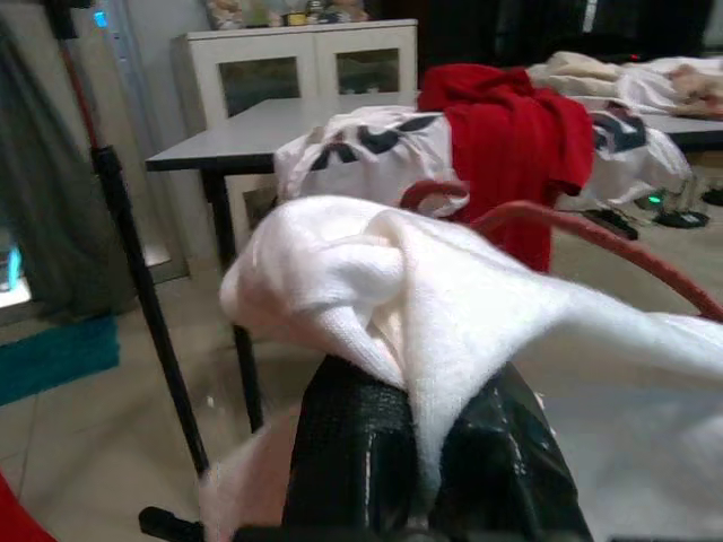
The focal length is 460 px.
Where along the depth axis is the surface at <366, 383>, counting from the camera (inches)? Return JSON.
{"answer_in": 2.5}

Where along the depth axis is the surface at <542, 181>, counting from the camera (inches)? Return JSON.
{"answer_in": 22.3}

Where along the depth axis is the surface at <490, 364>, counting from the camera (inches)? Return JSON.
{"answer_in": 2.4}

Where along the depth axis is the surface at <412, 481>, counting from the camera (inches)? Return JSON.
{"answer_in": 2.4}

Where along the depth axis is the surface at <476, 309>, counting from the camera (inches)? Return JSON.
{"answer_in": 2.6}

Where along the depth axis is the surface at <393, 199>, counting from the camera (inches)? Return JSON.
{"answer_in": 23.7}

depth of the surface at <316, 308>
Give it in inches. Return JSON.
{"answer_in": 2.6}

